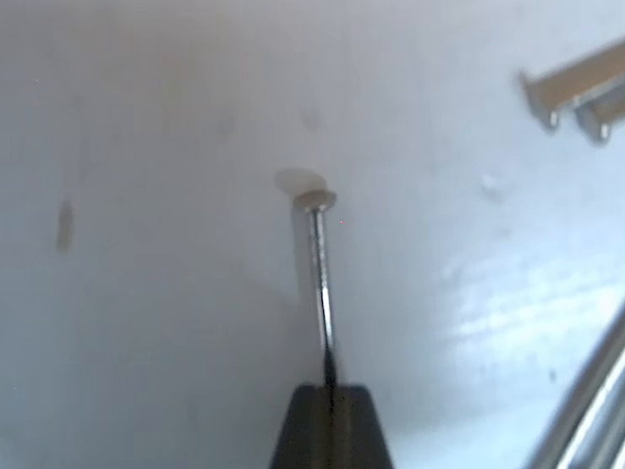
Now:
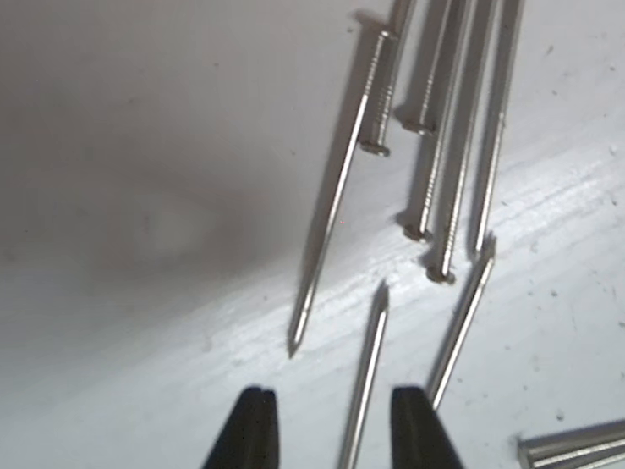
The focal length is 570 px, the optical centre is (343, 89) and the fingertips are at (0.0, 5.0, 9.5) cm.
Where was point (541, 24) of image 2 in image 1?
out of view
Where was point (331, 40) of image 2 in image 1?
[525, 383]
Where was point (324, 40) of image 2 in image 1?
[516, 381]
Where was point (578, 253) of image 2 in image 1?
out of view
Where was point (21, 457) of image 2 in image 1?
out of view
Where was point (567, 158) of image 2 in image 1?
out of view
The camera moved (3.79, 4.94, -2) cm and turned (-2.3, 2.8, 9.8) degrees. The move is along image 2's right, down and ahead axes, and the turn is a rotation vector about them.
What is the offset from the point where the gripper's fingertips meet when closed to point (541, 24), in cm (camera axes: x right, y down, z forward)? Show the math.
Same point in image 1: out of view, so can't triangulate
Depth by eye ≈ 13.2 cm
Right of the camera = (x - centre x) * depth / focal length = (541 - 343) * 13.2 / 570 = 4.6 cm
Down from the camera = (y - centre y) * depth / focal length = (24 - 89) * 13.2 / 570 = -1.5 cm
Offset = (right, down, depth) - fingertips = (4.6, -1.5, 13.2) - (0.0, 5.0, 9.5) = (4.6, -6.5, 3.7) cm
Between the fingers? no
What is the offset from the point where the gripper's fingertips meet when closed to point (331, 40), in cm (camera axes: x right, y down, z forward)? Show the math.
Same point in image 1: (525, 383)
Lens distortion: small
With the camera's turn undone = (525, 383) rotated by (2.3, -2.8, -9.8) degrees = (535, 319)
Parallax in y = 319 - 40 = 279 px
Pixels from centre = 319 - 89 = 230 px
Depth = (focal length * move down - pixels from centre * move ahead) / parallax = (570 * 4.94 - 230 * (-2)) / 279 = (2815.8 - (-460)) / 279 = 3275.8 / 279 = 11.7 cm
Right of the camera = (x - centre x) * depth / focal length = (331 - 343) * 11.7 / 570 = -0.2 cm
Down from the camera = (y - centre y) * depth / focal length = (40 - 89) * 11.7 / 570 = -1.0 cm
Offset = (right, down, depth) - fingertips = (-0.2, -1.0, 11.7) - (0.0, 5.0, 9.5) = (-0.2, -6.0, 2.2) cm
Between the fingers? no
